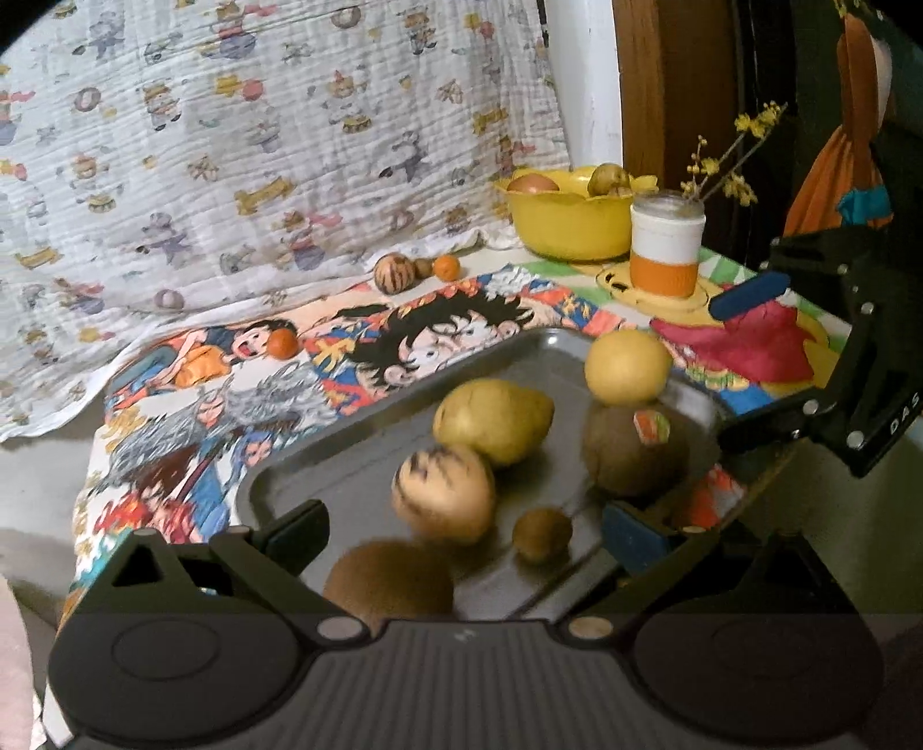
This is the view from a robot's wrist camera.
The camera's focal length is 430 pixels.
Which horizontal direction does the small kiwi take toward the metal tray near 358,456 in this image, right or left? Format: JSON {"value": "left"}
Can you tell whether the metal tray near 358,456 is farther from the camera or closer to it than the small kiwi? Format: JSON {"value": "farther"}
Relative to the photo, should the striped fruit near 443,495 be pushed down or up so it arrives at the yellow bowl near 569,222? Format: JSON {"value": "up"}
